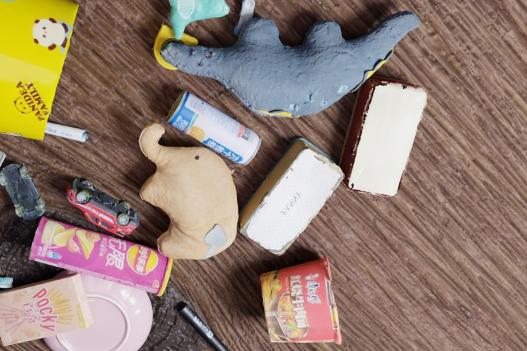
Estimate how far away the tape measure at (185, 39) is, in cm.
87.8
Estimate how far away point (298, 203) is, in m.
0.92
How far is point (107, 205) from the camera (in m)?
0.92
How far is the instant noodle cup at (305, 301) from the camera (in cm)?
97.9
